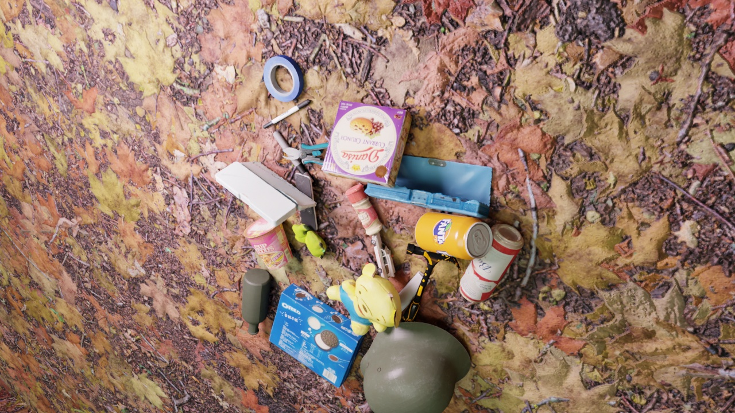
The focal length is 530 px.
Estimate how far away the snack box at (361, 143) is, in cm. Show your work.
Edges: (377, 106), (358, 181)
Real size across the line of sight ≈ 15.0 cm
Apparent size = √((377 - 358)² + (181 - 106)²) = 77 px
Distance from the camera = focal length × real size / apparent size = 530 × 15.0 / 77 = 103.2 cm
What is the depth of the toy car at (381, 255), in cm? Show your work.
Edges: (377, 232), (388, 278)
Real size across the line of sight ≈ 10.3 cm
Apparent size = √((388 - 377)² + (278 - 232)²) = 47 px
Distance from the camera = focal length × real size / apparent size = 530 × 10.3 / 47 = 116.1 cm
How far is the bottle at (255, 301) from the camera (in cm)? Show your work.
Edges: (258, 268), (250, 334)
Real size across the line of sight ≈ 18.0 cm
Apparent size = √((258 - 250)² + (334 - 268)²) = 66 px
Distance from the camera = focal length × real size / apparent size = 530 × 18.0 / 66 = 144.5 cm
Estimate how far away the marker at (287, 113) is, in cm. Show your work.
Edges: (263, 128), (310, 99)
Real size across the line of sight ≈ 11.8 cm
Apparent size = √((310 - 263)² + (128 - 99)²) = 55 px
Distance from the camera = focal length × real size / apparent size = 530 × 11.8 / 55 = 113.7 cm
